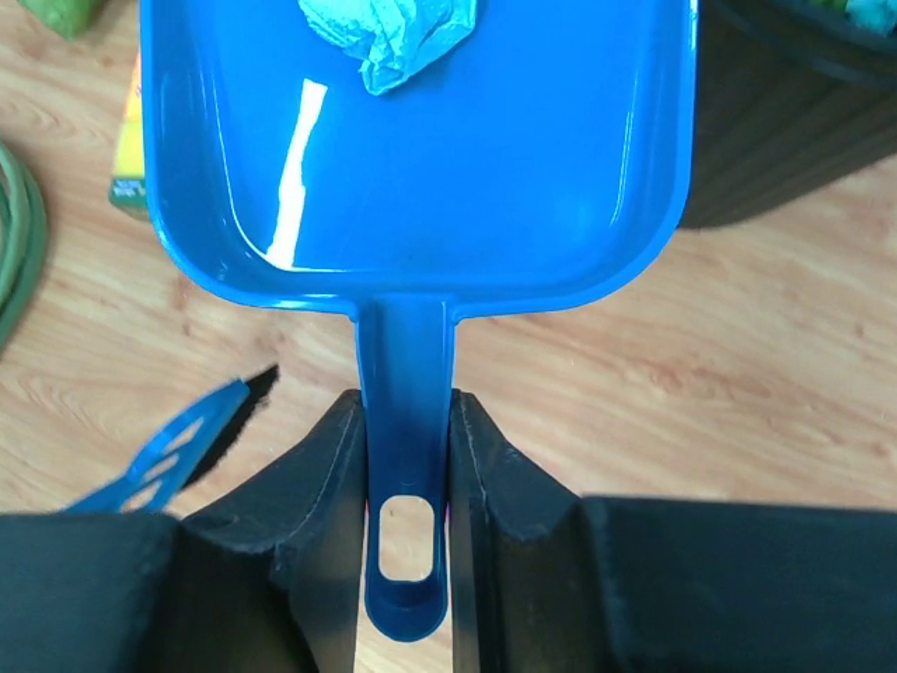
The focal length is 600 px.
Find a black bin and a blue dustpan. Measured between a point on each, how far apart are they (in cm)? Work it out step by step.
Black bin: at (824, 94), depth ≈ 20.8 cm
Blue dustpan: at (437, 204), depth ≈ 14.6 cm
Difference in the image plane ≈ 14.8 cm
Depth difference = 20.8 − 14.6 = 6.2 cm
Distance = √(difference in the image plane² + depth difference²) = √(14.8² + 6.2²) = 16.0 cm
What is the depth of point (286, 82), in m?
0.147
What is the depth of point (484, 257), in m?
0.146
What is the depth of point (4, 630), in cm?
3.0
